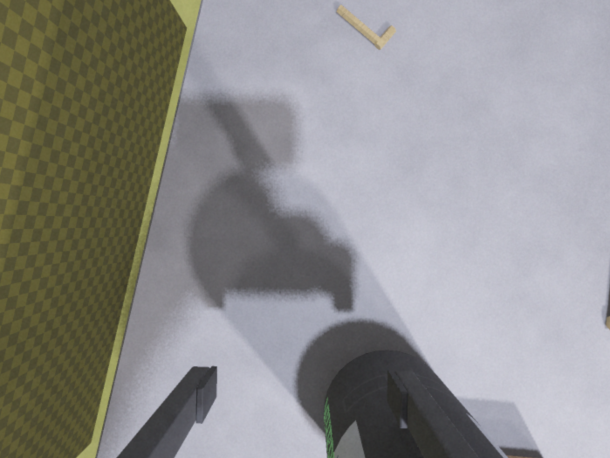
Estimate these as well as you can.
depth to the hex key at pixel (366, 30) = 22.2 cm
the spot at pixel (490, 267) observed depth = 22.8 cm
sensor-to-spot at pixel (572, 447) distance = 22.8 cm
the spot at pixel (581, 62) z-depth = 22.6 cm
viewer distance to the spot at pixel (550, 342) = 22.8 cm
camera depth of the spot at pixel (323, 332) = 22.9 cm
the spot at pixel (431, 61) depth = 22.6 cm
